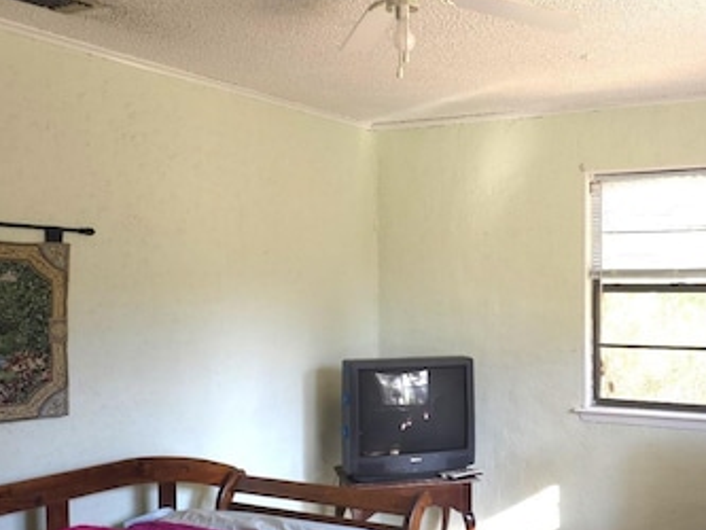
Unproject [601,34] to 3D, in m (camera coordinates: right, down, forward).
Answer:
(0.92, -0.85, 3.22)

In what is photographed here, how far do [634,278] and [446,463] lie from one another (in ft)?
4.38

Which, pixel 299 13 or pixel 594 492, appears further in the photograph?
pixel 594 492

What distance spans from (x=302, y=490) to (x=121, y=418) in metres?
0.80

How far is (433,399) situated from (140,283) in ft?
5.07

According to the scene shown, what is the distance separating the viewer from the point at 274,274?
4.49 meters

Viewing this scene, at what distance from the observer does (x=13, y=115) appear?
3.38 metres

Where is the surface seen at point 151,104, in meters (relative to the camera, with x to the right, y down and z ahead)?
(-0.84, -0.67, 3.89)

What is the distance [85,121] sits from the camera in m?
3.63

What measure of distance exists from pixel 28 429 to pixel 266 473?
1372 mm

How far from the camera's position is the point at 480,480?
15.5ft

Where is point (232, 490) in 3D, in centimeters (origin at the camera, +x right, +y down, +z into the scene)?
(-50, 95, 373)

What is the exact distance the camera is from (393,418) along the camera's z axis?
434 cm

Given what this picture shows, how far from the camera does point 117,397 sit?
369 centimetres

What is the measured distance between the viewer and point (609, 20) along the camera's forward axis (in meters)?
3.05

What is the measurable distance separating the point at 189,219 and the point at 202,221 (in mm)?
78

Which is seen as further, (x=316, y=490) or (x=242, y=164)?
(x=242, y=164)

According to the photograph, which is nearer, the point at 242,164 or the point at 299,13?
the point at 299,13

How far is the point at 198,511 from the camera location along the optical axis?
363cm

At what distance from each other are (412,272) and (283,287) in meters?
0.86

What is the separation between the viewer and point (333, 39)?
11.1ft
